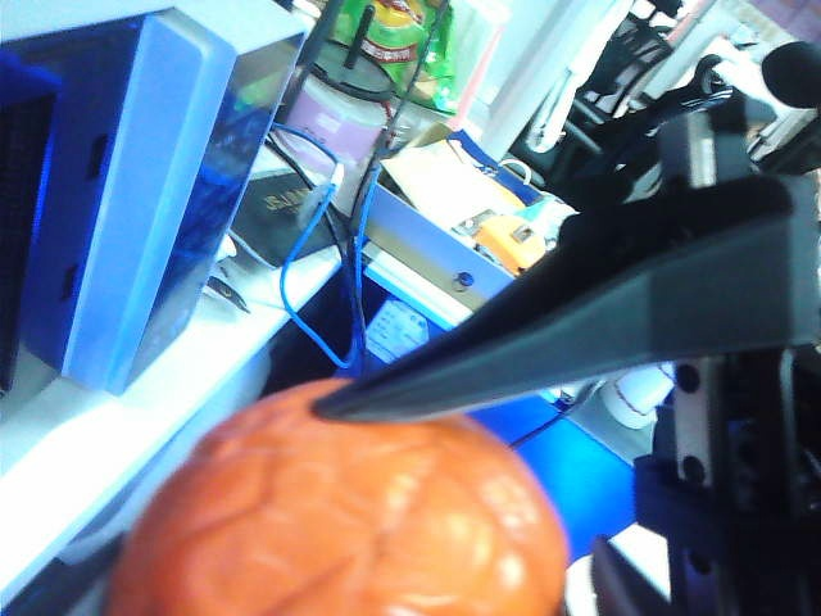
the microwave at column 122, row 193 camera depth (cm): 27.5
distance, fingertips to the orange (cm): 2.2
the microwave offset from gripper (L/R) (cm; count right as positive): -13.3
